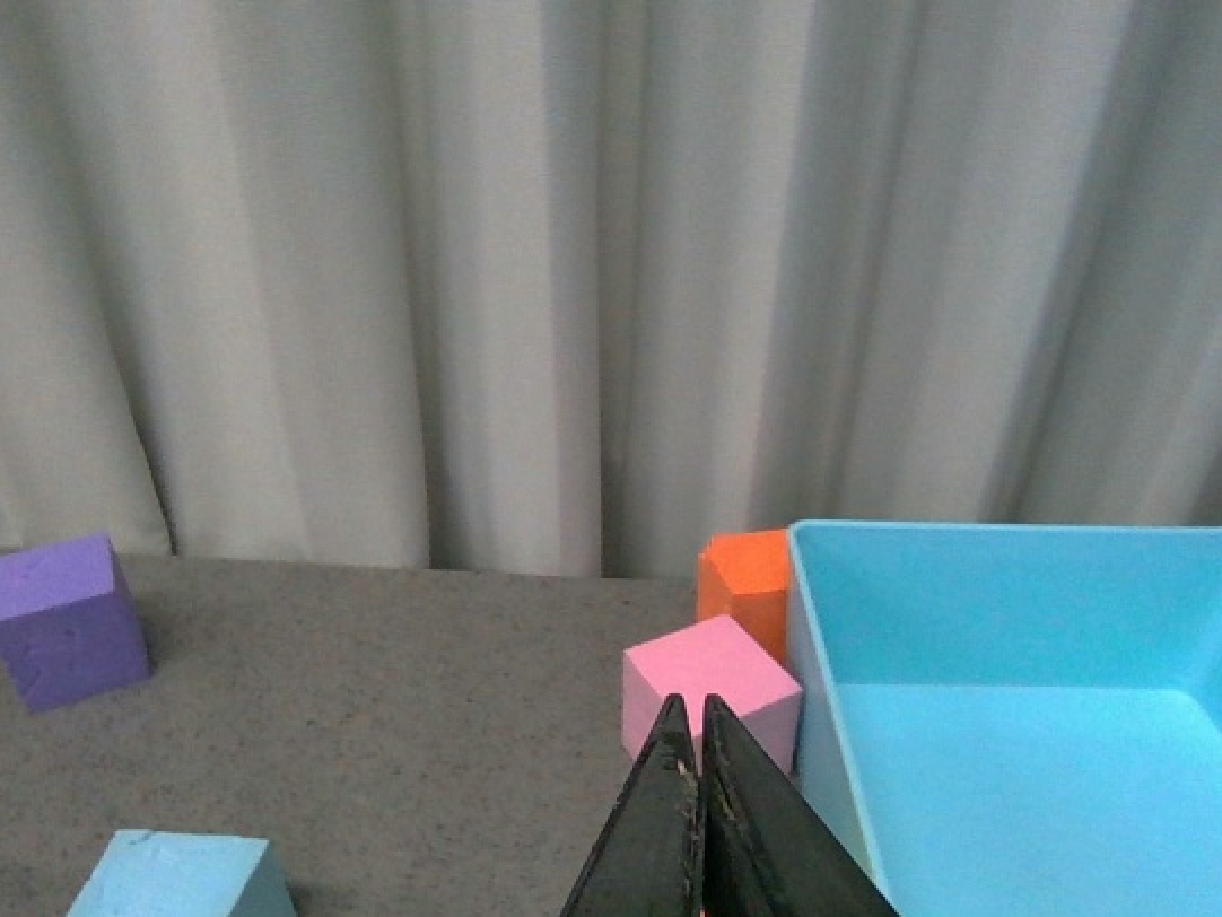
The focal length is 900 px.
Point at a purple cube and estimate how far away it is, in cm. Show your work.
Position in the image: (62, 619)
Edges: (38, 547), (83, 696)
Size in pixels = sqrt((83 - 38)^2 + (696 - 547)^2) = 156 px
Physical size: about 8.4 cm
Depth = focal length * physical size / size in pixels = 900 * 8.4 / 156 = 48.5 cm
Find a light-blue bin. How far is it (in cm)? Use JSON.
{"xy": [1060, 732], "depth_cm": 45.8}
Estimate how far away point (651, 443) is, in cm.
58.3
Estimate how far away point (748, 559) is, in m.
0.479
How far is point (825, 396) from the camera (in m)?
0.564
